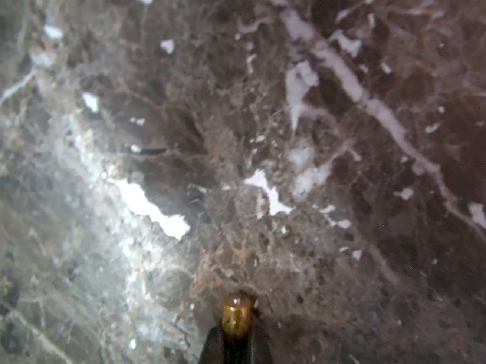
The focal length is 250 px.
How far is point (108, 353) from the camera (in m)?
0.100
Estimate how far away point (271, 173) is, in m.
0.092
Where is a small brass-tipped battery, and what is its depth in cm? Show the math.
Pixel: (237, 311)
Endpoints: (221, 315), (254, 318)
Apparent size = sqrt((254 - 221)^2 + (318 - 315)^2) = 33 px
Actual size: about 1.2 cm
Depth = focal length * actual size / apparent size = 250 * 1.2 / 33 = 9.1 cm
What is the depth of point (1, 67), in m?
0.091
